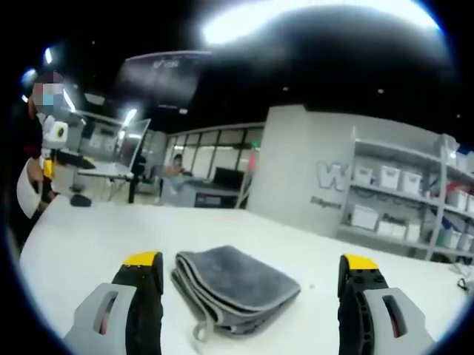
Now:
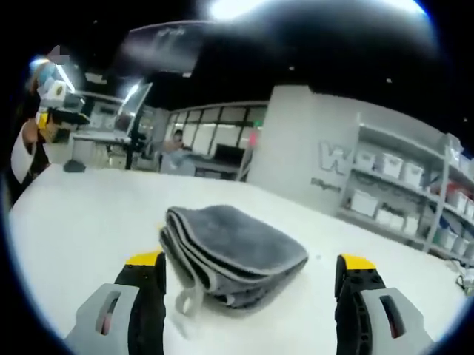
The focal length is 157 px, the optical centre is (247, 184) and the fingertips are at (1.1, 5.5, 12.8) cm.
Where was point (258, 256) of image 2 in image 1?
[257, 295]
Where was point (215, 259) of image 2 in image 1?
[220, 300]
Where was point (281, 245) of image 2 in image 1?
[275, 283]
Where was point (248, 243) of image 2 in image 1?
[247, 285]
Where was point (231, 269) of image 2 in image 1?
[234, 307]
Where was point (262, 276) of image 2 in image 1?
[259, 311]
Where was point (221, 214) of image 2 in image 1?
[224, 256]
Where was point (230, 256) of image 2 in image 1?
[233, 297]
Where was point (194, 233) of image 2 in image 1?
[201, 276]
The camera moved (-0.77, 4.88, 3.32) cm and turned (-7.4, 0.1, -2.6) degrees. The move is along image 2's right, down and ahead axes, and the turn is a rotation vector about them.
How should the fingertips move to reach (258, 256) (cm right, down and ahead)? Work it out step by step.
In image 1: (257, 295)
Lens distortion: too large to triangulate
Estimated depth ≈ 16.2 cm
Right of the camera ≈ 1.3 cm
Down from the camera ≈ 8.0 cm
From the fingertips = (right, down, depth) − fingertips = (1.3, 8.0, 16.2) − (1.1, 5.5, 12.8) = (0.2, 2.5, 3.4) cm
Between the fingers? no
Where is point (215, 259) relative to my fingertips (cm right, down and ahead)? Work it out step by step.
In image 1: (220, 300)
Lens distortion: too large to triangulate
Estimated depth ≈ 14.3 cm
Right of the camera ≈ -3.2 cm
Down from the camera ≈ 7.5 cm
From the fingertips = (right, down, depth) − fingertips = (-3.2, 7.5, 14.3) − (1.1, 5.5, 12.8) = (-4.3, 2.0, 1.5) cm
Between the fingers? no
